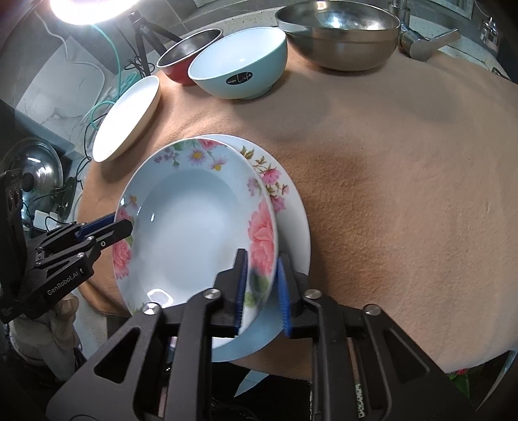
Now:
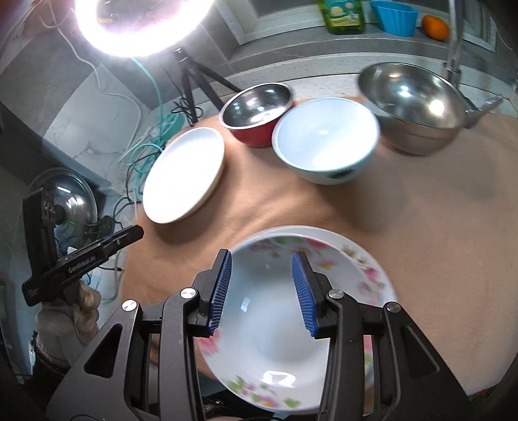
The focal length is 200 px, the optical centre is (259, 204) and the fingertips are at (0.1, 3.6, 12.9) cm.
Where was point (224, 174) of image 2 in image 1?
[158, 112]
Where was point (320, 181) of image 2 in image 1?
[229, 95]
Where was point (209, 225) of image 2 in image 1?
[141, 157]
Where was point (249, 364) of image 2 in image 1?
[154, 285]
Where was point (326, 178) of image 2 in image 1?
[228, 86]
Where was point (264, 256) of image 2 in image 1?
[168, 168]
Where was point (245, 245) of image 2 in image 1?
[151, 159]
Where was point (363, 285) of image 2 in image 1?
[253, 182]
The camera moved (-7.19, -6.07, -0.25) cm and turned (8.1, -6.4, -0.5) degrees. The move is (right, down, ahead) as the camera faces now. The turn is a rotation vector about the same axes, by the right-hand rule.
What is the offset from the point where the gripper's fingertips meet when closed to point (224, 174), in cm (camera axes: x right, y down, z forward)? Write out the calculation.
Same point in image 1: (158, 112)
Lens distortion: too large to triangulate
Estimated depth: about 29.3 cm
Right of the camera = (x - centre x) * depth / focal length = (224 - 259) * 29.3 / 200 = -5.1 cm
Down from the camera = (y - centre y) * depth / focal length = (174 - 204) * 29.3 / 200 = -4.4 cm
Offset = (right, down, depth) - fingertips = (-5.1, -4.4, 29.3) - (0.1, 3.6, 12.9) = (-5.2, -8.0, 16.4) cm
Between the fingers? no
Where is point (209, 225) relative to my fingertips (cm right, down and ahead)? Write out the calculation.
Same point in image 1: (141, 157)
Lens distortion: too large to triangulate
Estimated depth: about 26.7 cm
Right of the camera: about -6.9 cm
Down from the camera: about 2.8 cm
Offset = (right, down, depth) - fingertips = (-6.9, 2.8, 26.7) - (0.1, 3.6, 12.9) = (-7.0, -0.8, 13.8) cm
Between the fingers? no
